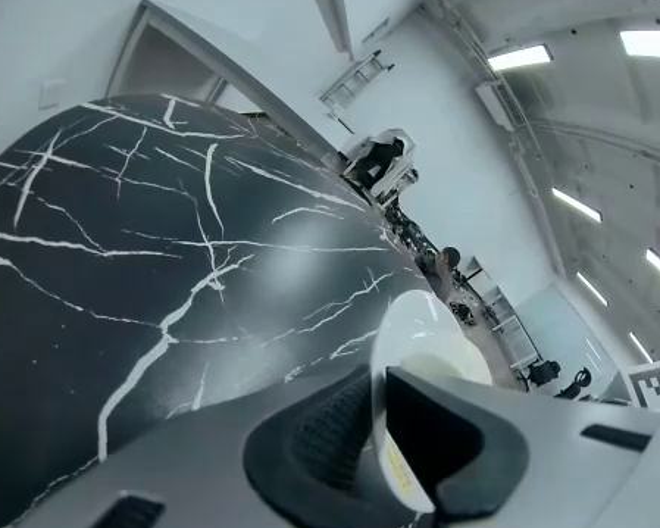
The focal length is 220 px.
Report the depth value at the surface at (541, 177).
120.9 in.
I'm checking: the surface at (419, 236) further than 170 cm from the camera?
yes
